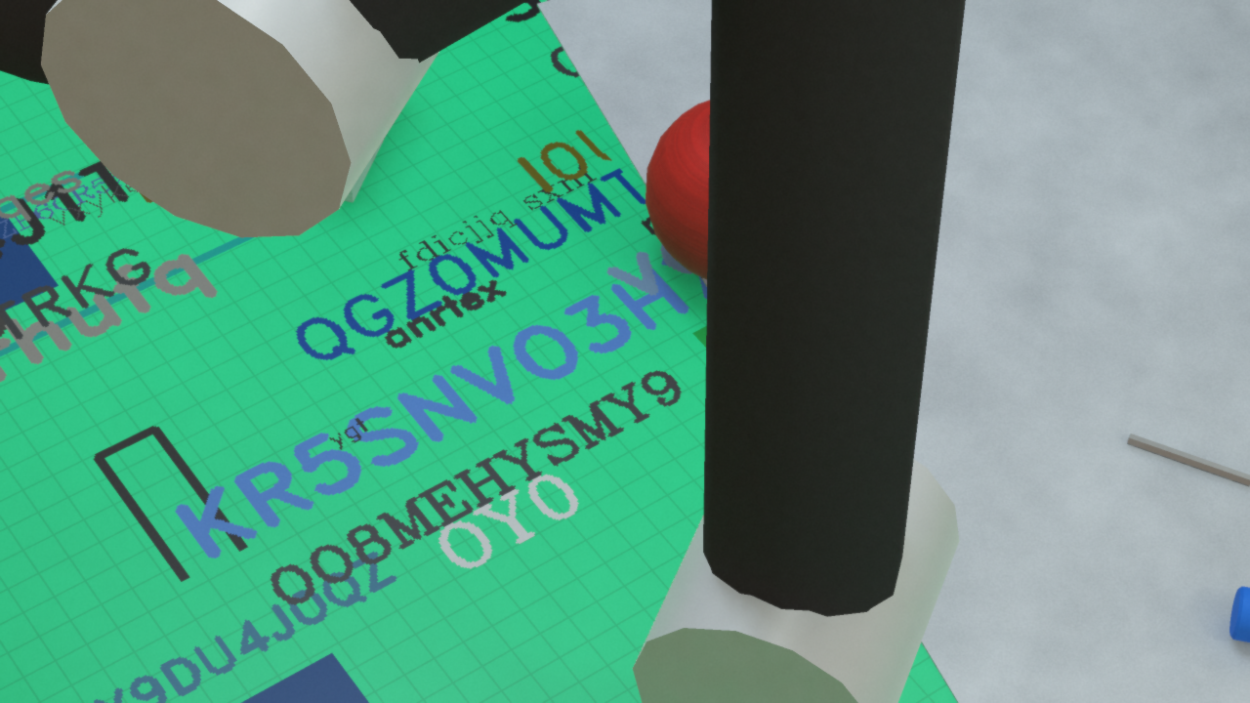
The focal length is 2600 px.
Q: Camera distance of the surface at x=1150, y=453?
A: 91.0 centimeters
Q: Depth of the surface at x=928, y=417 from the viewer?
A: 91.8 centimeters
Q: Next, the distance between the surface at x=789, y=231 and the surface at x=939, y=687.
A: 32.3 centimeters
Q: How far from the camera would you say the surface at x=789, y=231 is?
A: 56.1 centimeters
